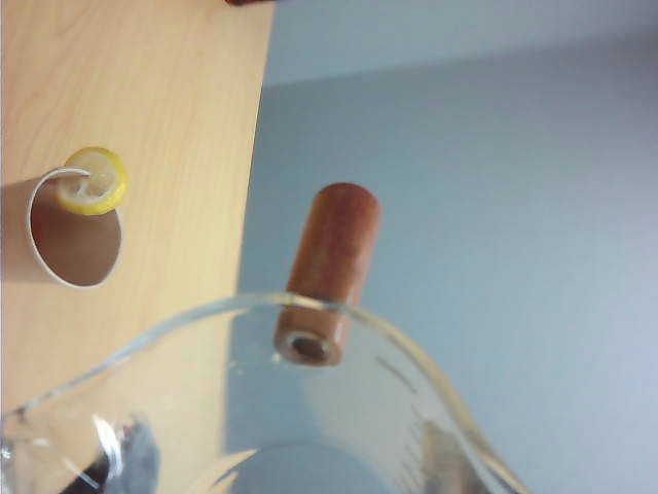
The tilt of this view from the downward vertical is 76 degrees.
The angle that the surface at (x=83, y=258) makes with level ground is 79 degrees.
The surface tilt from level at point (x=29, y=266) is 83 degrees.
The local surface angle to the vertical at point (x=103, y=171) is 31 degrees.
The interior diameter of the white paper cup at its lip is 0.070 m.
